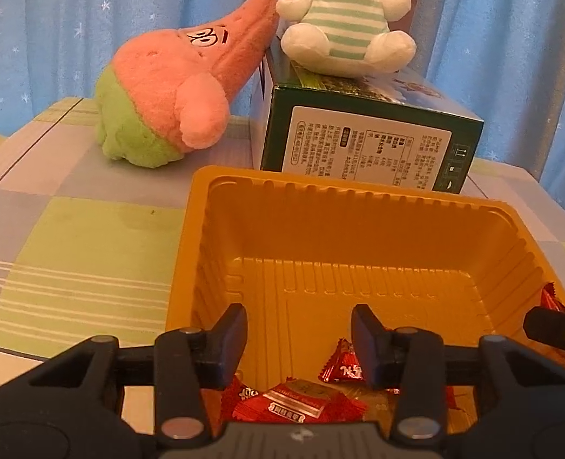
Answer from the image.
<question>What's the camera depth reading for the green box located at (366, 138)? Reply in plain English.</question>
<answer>It's roughly 0.345 metres from the lens.</answer>
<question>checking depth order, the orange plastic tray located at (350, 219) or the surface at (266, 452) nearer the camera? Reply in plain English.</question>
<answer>Looks like the surface at (266, 452).</answer>
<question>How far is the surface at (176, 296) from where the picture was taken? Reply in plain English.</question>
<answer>The camera is 0.201 metres from the surface at (176, 296).</answer>
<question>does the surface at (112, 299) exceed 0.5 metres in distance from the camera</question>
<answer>no</answer>
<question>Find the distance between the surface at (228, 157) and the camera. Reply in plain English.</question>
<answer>I'd estimate 0.465 metres.</answer>
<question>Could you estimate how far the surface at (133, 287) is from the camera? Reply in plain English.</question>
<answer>It's 0.285 metres away.</answer>
